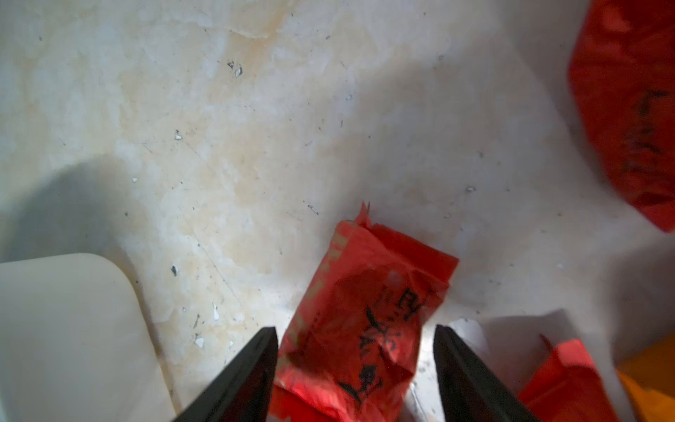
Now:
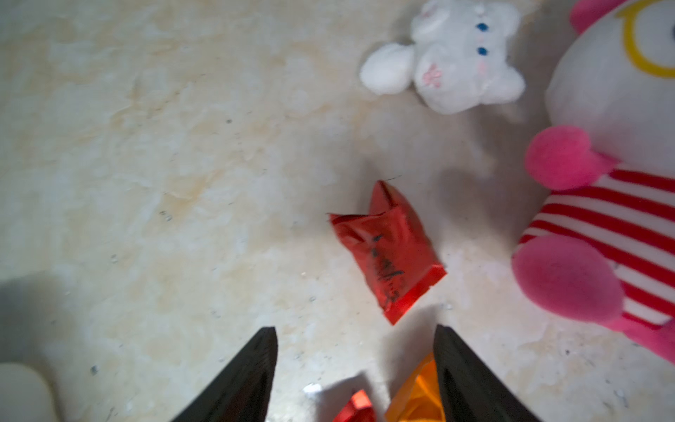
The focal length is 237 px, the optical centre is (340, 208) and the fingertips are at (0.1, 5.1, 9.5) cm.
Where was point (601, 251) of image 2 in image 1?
out of view
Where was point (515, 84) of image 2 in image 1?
out of view
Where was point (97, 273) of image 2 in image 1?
[162, 155]
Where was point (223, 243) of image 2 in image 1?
[319, 104]
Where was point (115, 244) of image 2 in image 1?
[178, 115]
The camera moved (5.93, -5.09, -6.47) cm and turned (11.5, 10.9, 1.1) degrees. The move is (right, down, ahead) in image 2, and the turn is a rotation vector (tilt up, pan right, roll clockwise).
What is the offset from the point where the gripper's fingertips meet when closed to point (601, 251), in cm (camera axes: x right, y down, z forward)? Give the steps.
Match in image 1: out of view, so can't triangulate
Depth by eye ≈ 12.0 cm
Right of the camera ≈ 13.3 cm
Down from the camera ≈ 2.0 cm
From the fingertips = (right, down, depth) - fingertips = (13.3, 2.0, 12.0) - (0.1, 5.1, 9.5) = (13.2, -3.1, 2.5) cm
Is that point where the fingertips would close? no
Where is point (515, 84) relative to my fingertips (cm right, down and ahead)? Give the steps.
Match in image 1: out of view, so can't triangulate
Depth by eye ≈ 15.1 cm
Right of the camera ≈ 11.1 cm
Down from the camera ≈ -7.4 cm
From the fingertips = (right, down, depth) - fingertips = (11.1, -7.4, 15.1) - (0.1, 5.1, 9.5) = (11.0, -12.5, 5.6) cm
Is that point where the fingertips would close? no
